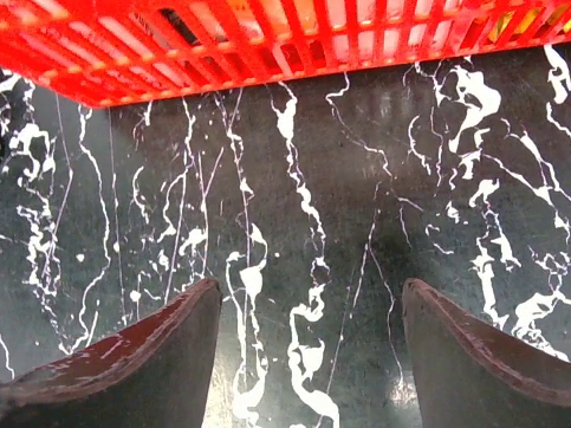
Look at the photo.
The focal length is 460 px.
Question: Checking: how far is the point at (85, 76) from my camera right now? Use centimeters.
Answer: The camera is 28.1 centimeters from the point at (85, 76).

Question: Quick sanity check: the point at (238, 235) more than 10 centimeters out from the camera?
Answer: yep

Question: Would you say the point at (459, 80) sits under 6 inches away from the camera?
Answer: nope

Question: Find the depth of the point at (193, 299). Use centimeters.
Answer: 12.4 centimeters from the camera.

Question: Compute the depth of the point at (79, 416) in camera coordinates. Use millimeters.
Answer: The camera is 61 millimeters from the point at (79, 416).

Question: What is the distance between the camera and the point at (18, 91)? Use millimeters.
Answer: The camera is 361 millimeters from the point at (18, 91).

